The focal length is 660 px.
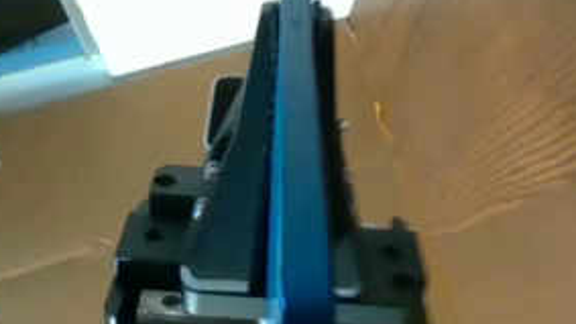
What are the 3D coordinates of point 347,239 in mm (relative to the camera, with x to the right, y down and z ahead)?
(16, 21, 181)

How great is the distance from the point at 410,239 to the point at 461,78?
0.476 metres

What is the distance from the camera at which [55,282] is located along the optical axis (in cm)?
82.5

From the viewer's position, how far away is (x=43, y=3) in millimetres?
783

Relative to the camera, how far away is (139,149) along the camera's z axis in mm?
887

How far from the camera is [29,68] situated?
2.913 ft

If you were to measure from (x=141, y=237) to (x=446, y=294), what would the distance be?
28.47 inches

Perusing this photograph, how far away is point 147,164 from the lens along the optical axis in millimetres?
882

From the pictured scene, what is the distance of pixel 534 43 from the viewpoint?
0.536 m

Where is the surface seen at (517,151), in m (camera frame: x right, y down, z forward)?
(0.211, -0.009, 0.606)

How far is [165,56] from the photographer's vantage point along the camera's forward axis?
0.940 m

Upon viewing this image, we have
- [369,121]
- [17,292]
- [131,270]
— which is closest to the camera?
[131,270]

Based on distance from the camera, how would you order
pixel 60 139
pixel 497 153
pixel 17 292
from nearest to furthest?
pixel 497 153 → pixel 17 292 → pixel 60 139

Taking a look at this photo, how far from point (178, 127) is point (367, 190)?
0.275 metres

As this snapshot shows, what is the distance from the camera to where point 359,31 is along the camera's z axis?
3.106 feet

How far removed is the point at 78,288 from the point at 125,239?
65.0cm

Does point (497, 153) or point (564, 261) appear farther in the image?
point (497, 153)

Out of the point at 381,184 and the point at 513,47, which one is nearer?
the point at 513,47

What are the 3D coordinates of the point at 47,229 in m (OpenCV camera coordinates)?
(-0.306, 0.086, 0.841)

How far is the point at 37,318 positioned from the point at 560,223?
612 millimetres

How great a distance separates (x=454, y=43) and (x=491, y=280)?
0.871 ft

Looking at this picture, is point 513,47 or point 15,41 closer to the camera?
point 513,47

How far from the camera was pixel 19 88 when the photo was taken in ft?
2.924
